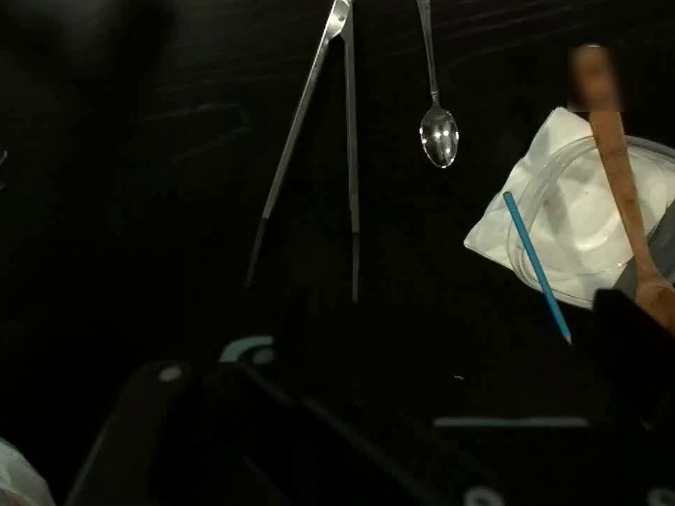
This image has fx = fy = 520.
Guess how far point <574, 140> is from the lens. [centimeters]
45.7cm from the camera.
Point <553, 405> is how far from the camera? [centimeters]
Somewhere near 64.6cm.
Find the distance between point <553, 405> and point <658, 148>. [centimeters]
Around 35.3cm.
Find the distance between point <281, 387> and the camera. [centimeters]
Roughly 10.3cm from the viewpoint.
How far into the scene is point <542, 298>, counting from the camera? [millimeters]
Looks like 580mm.
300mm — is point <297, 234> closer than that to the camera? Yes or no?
No
